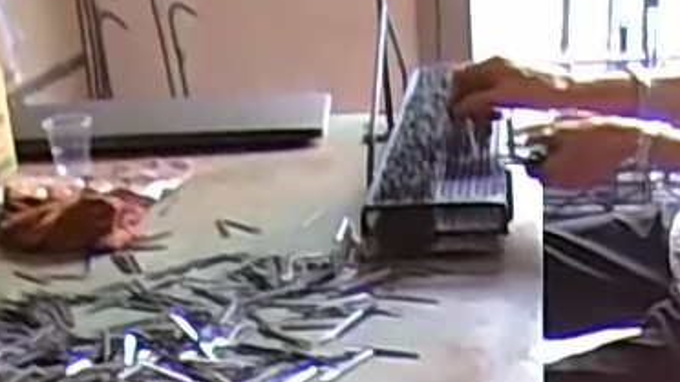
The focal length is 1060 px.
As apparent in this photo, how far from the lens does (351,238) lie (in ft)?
3.92

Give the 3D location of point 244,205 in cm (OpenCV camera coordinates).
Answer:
(-12.7, 1.9, 139.5)

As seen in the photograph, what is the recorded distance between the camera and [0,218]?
1.35m

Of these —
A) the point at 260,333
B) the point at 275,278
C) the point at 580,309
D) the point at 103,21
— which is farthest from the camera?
the point at 103,21

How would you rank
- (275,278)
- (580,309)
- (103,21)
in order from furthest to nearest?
1. (103,21)
2. (580,309)
3. (275,278)

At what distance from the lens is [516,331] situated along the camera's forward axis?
953 millimetres

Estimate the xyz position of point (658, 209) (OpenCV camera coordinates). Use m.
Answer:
(0.407, 0.024, 1.354)

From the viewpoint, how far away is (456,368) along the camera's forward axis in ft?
2.86

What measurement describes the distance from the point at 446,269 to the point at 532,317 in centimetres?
13.3

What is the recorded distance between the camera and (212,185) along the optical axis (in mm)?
1459

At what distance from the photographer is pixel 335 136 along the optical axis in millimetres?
1668

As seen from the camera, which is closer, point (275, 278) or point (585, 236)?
point (275, 278)

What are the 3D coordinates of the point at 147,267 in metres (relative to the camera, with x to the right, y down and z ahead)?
(-0.215, 0.086, 1.172)

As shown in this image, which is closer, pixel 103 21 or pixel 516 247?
pixel 516 247

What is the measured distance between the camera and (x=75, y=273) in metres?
1.18

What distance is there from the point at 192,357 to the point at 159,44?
1.47 meters

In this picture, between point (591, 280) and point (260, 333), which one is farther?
point (591, 280)

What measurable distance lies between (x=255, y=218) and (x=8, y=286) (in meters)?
0.34

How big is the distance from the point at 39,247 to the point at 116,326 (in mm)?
315

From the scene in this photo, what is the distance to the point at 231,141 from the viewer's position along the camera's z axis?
5.200 feet

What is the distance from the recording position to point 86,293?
43.81 inches

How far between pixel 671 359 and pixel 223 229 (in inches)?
21.37

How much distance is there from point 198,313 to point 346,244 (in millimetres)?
204
